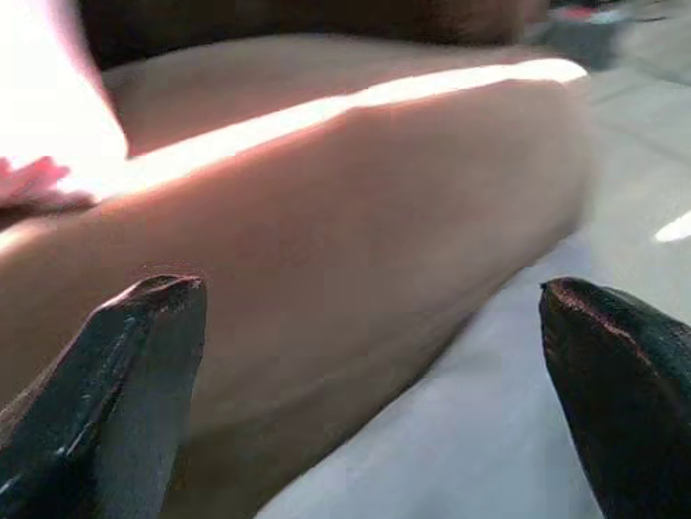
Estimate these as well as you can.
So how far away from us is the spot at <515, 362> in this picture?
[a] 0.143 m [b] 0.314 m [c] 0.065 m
b
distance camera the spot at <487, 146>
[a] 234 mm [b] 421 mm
b
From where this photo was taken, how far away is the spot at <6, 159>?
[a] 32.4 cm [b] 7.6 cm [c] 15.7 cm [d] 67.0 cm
a
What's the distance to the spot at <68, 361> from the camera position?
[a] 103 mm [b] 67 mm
b
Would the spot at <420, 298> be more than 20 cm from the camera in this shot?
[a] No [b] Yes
b
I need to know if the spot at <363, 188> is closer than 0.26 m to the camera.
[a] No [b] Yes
a
